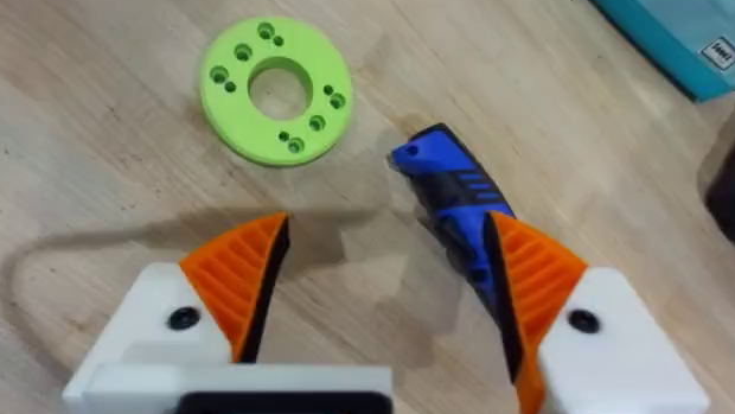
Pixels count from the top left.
(1) Checking: how far is the screwdriver @ (453, 205) from my camera right now? Use mm. Number only.
Solution: 275
(2) Checking: how far is the teal box @ (684, 33) from my camera right now? Use mm. Number only.
Solution: 345
(3) Checking: how far is the point at (313, 271) from my camera right now? Use mm. Number only.
Solution: 278
(4) Checking: how far is the point at (467, 48) from my camera right now? Use mm. Number only.
Solution: 318
(5) Checking: how far is the point at (475, 304) from my camera right now? Use mm. Number only.
Solution: 316
(6) Checking: how far is the point at (272, 137) from my camera right now? Use mm. Number only.
Solution: 251
(7) From where this photo was taken, how far away is the point at (534, 29)? Use mm. Number only.
Solution: 338
